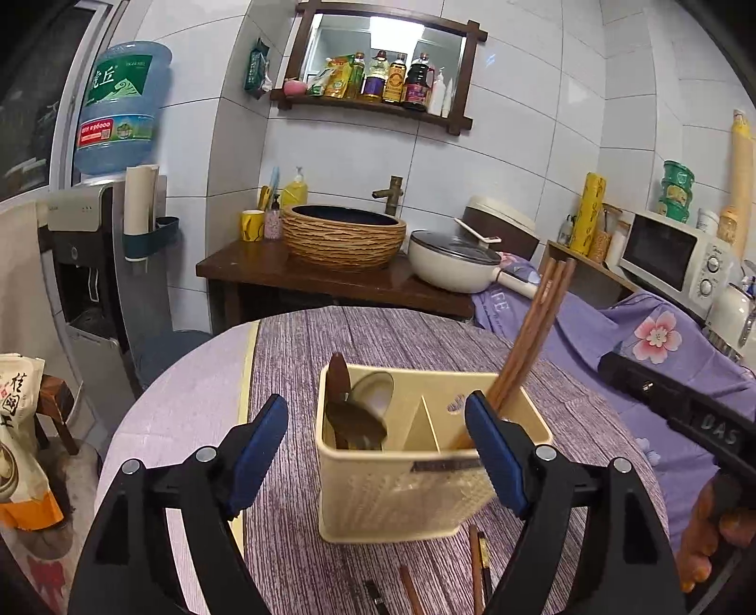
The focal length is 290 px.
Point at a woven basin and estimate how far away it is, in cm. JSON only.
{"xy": [344, 238], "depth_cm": 71.2}
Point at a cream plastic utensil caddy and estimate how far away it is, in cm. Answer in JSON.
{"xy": [400, 492], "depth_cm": 14.9}
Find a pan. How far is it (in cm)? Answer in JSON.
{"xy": [452, 267], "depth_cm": 73.7}
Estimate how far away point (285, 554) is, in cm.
17.6
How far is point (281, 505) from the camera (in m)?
0.218
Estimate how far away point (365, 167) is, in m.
1.010
